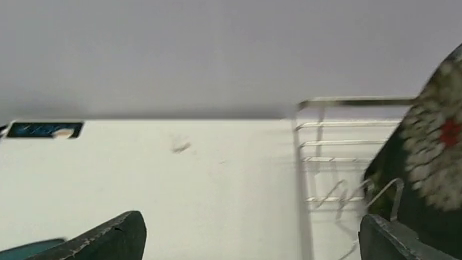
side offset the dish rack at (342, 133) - 12 cm to the right
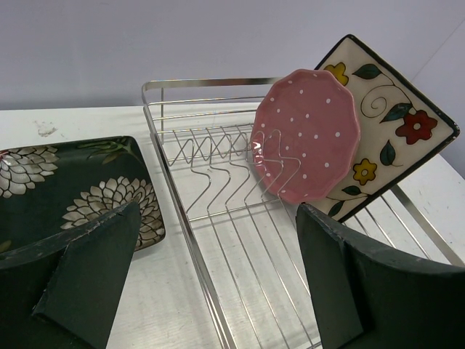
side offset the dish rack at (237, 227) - 2 cm to the right
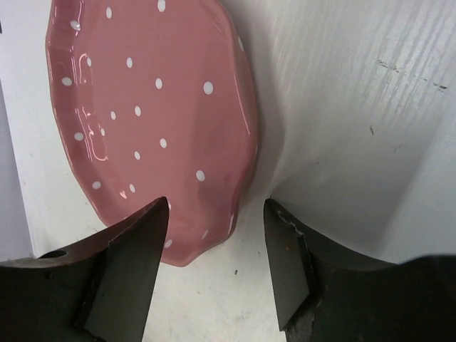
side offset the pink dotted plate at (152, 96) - 4 cm to the left
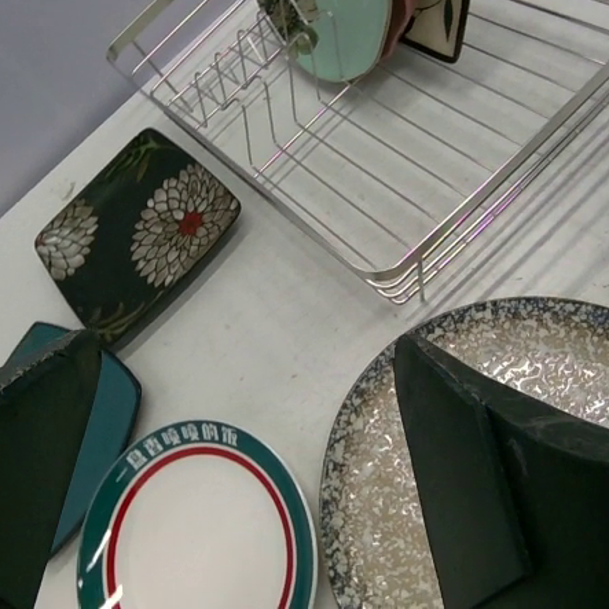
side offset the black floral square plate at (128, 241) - 14 cm to the left
